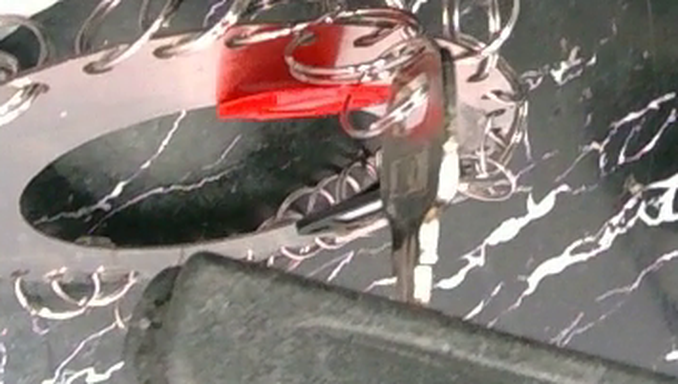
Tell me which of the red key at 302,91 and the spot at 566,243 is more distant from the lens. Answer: spot at 566,243
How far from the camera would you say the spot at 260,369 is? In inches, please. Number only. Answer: 3.3
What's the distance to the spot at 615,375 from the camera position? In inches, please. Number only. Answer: 3.6
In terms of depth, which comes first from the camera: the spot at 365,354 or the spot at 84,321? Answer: spot at 365,354
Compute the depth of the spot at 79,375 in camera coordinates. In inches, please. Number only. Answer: 10.4
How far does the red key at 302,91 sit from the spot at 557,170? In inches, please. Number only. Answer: 6.5
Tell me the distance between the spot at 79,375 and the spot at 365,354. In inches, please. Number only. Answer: 7.9
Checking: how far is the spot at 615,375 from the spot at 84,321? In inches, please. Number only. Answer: 7.7
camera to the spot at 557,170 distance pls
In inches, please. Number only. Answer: 11.6
